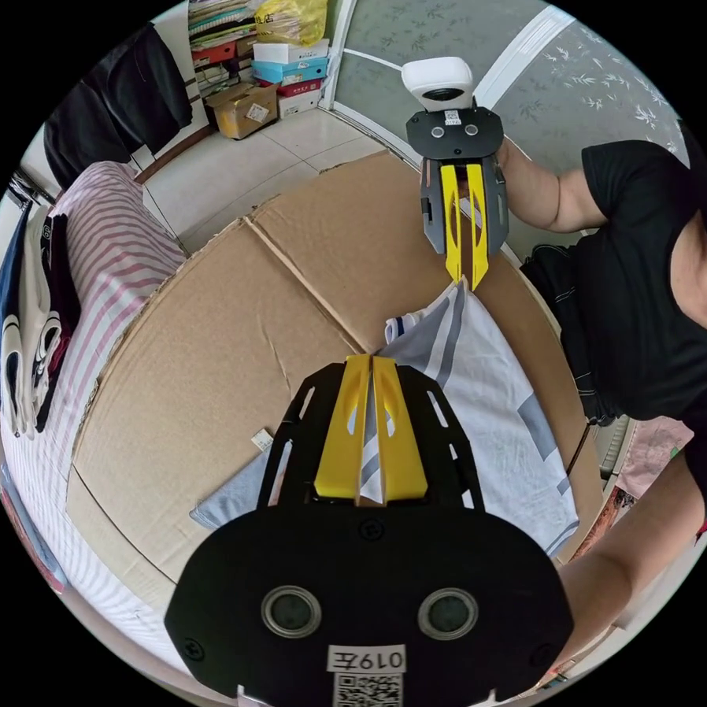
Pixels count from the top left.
Camera-to-surface at (490, 421) range? I need it in mm.

265 millimetres

Need to know if the surface at (560, 323) is further from the camera than the surface at (279, 277).

yes

Of the surface at (201, 299) and the surface at (514, 485), which has the smaller depth?

the surface at (201, 299)

Roughly how far is the surface at (514, 485) from the surface at (201, 299) in the actual scene? I need it in mm.

535 millimetres

Tell me the distance from the camera to the surface at (554, 405). I need it in mm.

300 millimetres

Quick one: depth of the surface at (528, 364)? I need it in mm.

290 millimetres

Can you estimate how far the surface at (490, 421) is from the surface at (528, 364)? I need it in mm.

124 millimetres

Tell me how far it is between the surface at (560, 323) and the surface at (279, 277). I need it in mm.

519 millimetres

